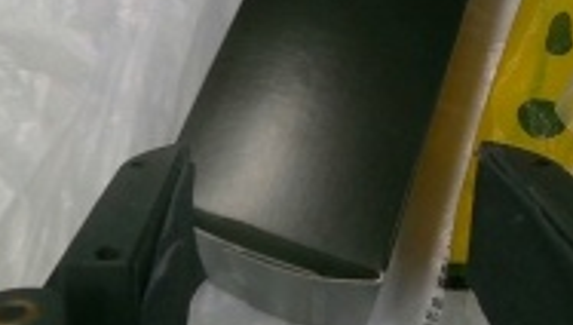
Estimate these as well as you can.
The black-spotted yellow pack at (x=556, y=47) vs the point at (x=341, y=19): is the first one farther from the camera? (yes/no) yes
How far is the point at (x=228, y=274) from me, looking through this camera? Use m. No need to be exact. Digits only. 0.15
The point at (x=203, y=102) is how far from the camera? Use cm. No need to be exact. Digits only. 14
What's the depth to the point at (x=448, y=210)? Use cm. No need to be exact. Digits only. 18
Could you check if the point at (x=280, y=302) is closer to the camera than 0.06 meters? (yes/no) no
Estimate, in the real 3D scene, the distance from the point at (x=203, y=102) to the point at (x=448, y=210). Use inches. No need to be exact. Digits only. 3
